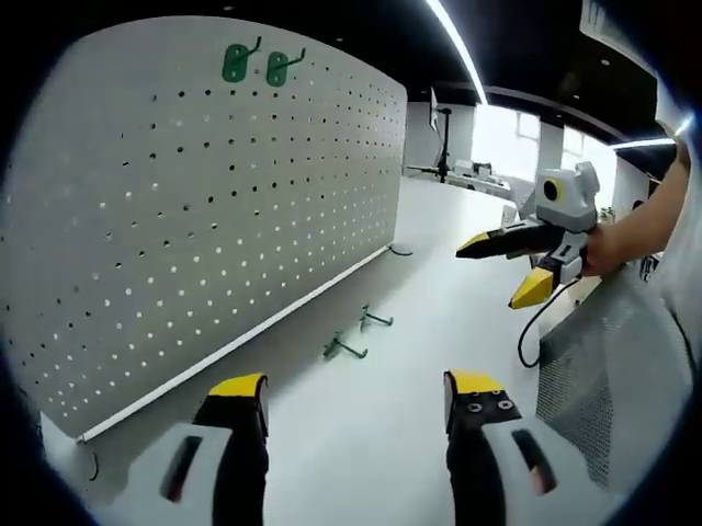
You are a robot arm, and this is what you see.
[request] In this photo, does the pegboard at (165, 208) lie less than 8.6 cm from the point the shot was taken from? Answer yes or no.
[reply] no
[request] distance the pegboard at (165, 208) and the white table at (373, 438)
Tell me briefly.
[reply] About 27.3 cm.
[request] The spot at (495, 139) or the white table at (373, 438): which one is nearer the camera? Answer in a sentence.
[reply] That would be the white table at (373, 438).
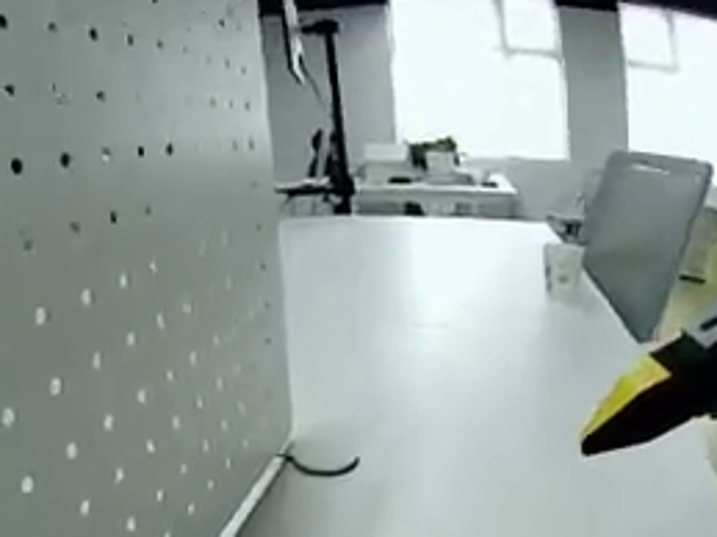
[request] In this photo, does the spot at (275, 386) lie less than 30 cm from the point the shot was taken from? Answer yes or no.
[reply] no
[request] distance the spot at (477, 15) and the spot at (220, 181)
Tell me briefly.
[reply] About 551.3 cm.
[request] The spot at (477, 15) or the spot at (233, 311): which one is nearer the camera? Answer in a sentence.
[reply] That would be the spot at (233, 311).
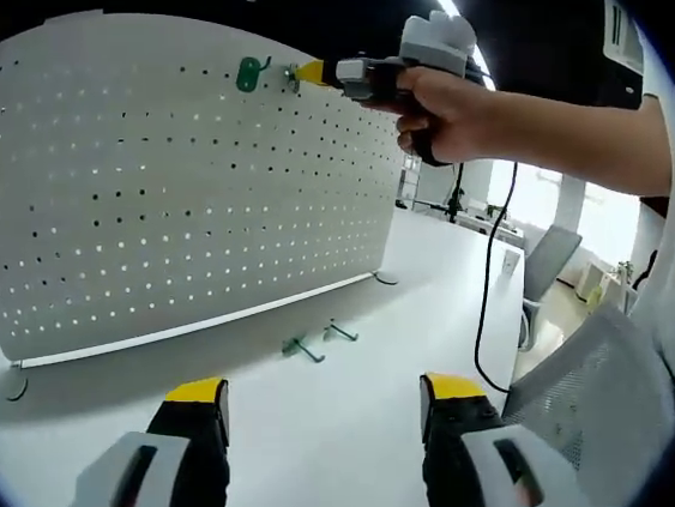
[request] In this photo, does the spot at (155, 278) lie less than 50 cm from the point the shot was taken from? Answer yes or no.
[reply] yes
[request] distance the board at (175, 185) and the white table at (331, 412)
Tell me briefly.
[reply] About 27.9 cm.
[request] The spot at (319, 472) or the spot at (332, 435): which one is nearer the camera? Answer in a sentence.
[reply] That would be the spot at (319, 472).
